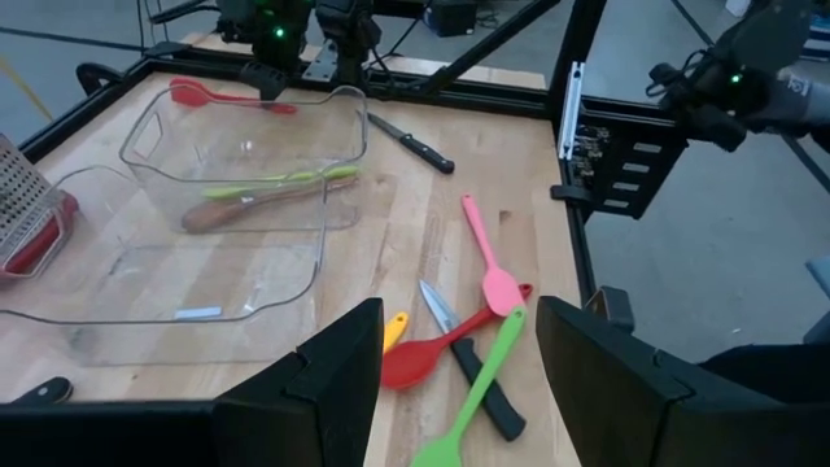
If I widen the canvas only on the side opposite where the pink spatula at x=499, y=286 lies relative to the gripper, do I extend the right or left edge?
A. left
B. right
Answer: A
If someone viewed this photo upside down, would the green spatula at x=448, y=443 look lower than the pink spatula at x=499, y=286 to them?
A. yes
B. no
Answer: B
